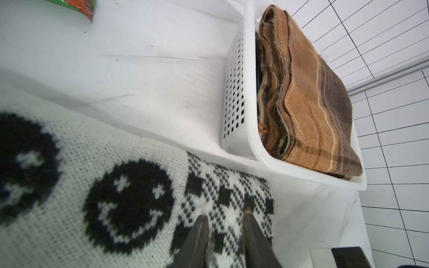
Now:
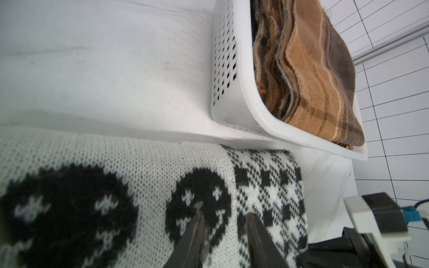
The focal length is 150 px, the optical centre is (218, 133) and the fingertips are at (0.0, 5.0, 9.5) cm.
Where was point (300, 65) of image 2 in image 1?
[298, 108]
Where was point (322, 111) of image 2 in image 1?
[316, 148]
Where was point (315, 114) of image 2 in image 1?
[309, 151]
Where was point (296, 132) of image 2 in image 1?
[291, 167]
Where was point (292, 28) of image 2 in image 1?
[289, 82]
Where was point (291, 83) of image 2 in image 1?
[288, 127]
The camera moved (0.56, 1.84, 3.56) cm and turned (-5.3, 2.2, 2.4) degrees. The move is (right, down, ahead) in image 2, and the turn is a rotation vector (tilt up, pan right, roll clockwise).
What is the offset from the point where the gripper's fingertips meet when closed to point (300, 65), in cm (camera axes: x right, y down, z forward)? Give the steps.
Match in image 1: (298, 108)
Lens distortion: small, but non-square pixels can throw off triangulation
Estimated depth ≈ 17.4 cm
Right of the camera ≈ 9.5 cm
Down from the camera ≈ -7.4 cm
From the fingertips = (right, down, depth) − fingertips = (9.5, -7.4, 17.4) − (0.0, 5.0, 9.5) = (9.5, -12.4, 7.9) cm
If I closed now, would that point be between the fingertips? no
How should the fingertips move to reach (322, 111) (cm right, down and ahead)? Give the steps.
Match in image 1: (316, 148)
Lens distortion: small, but non-square pixels can throw off triangulation
Estimated depth ≈ 17.2 cm
Right of the camera = (x − centre x) × depth ÷ focal length = (322 − 218) × 17.2 ÷ 150 = 11.9 cm
Down from the camera = (y − centre y) × depth ÷ focal length = (111 − 133) × 17.2 ÷ 150 = -2.5 cm
From the fingertips = (right, down, depth) − fingertips = (11.9, -2.5, 17.2) − (0.0, 5.0, 9.5) = (11.9, -7.5, 7.7) cm
If I closed now, would that point be between the fingertips? no
